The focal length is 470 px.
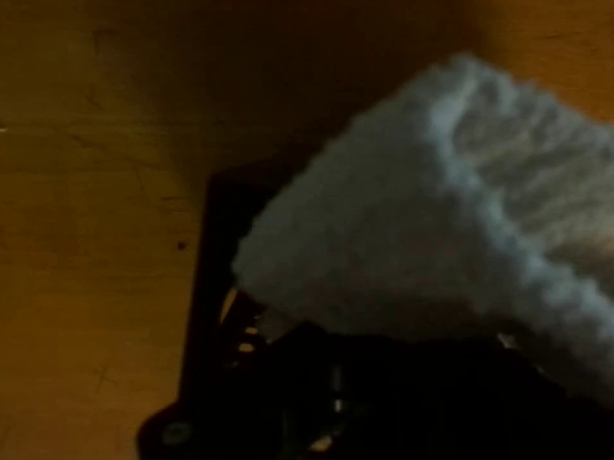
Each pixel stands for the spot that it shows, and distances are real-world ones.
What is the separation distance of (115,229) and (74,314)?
0.167 feet

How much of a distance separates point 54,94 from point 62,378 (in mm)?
146

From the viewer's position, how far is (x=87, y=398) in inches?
9.95

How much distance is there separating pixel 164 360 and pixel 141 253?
0.058 meters

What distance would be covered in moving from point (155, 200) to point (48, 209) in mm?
53

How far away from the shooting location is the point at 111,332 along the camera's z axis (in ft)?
0.804

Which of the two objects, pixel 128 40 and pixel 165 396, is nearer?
pixel 128 40

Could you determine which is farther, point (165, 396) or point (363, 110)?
point (165, 396)

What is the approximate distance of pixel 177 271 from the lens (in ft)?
0.780

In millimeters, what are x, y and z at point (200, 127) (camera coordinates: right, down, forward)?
(-50, -49, 224)

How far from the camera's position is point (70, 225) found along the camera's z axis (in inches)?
9.25

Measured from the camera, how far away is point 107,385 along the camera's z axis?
0.251 meters

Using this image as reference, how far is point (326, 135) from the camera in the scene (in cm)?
22.3

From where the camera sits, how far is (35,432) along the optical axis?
0.258 meters

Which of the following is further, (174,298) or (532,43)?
(174,298)

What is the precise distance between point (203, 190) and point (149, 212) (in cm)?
2.9

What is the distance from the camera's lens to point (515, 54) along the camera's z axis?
0.701ft

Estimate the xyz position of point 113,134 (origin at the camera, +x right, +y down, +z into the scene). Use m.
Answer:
(-0.092, -0.046, 0.226)

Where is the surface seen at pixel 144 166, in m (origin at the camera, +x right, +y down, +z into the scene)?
(-0.078, -0.031, 0.228)

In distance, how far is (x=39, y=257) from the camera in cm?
23.9
